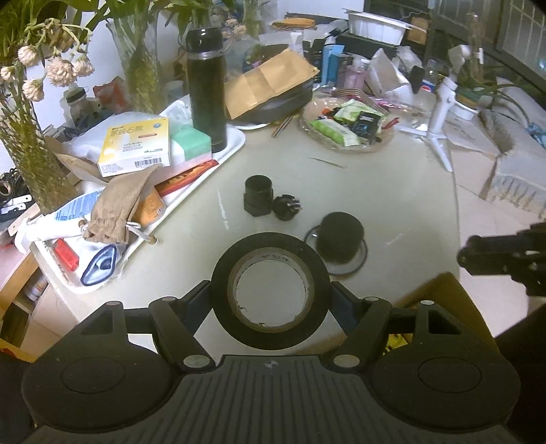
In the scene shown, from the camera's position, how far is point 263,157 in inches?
18.38

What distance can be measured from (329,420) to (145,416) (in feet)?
0.13

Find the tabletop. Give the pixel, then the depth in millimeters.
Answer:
(392, 191), 419 millimeters

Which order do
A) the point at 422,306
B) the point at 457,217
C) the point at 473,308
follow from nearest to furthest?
the point at 422,306 → the point at 473,308 → the point at 457,217

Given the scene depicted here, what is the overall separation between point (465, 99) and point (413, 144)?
1.18 m

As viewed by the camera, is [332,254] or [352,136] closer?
[332,254]

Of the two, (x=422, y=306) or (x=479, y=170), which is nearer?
(x=422, y=306)

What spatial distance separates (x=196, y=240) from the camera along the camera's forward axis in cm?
34.1

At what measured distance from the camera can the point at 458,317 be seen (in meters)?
0.21

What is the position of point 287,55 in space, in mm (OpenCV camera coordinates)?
(40, -388, 477)

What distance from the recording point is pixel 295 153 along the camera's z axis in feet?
1.57

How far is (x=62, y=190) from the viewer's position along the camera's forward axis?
0.33 metres

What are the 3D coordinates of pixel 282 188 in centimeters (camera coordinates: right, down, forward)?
(1.9, -6.4, 41.3)

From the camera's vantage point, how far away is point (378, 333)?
2.70 inches

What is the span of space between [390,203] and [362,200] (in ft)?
0.17

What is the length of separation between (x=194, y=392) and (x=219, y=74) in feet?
1.45

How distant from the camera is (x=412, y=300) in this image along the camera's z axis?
0.23 meters

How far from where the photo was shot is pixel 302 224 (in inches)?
14.33
